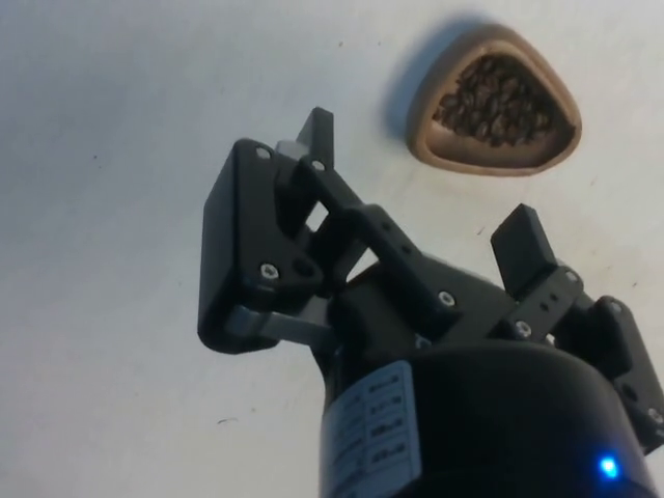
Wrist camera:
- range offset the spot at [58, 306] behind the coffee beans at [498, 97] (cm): 8.2
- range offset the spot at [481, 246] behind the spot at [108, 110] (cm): 7.8
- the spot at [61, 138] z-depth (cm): 33.8
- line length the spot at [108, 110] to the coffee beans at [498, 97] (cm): 20.3
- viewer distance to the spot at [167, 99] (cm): 32.8
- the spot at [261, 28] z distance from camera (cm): 30.9
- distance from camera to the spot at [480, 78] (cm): 32.3
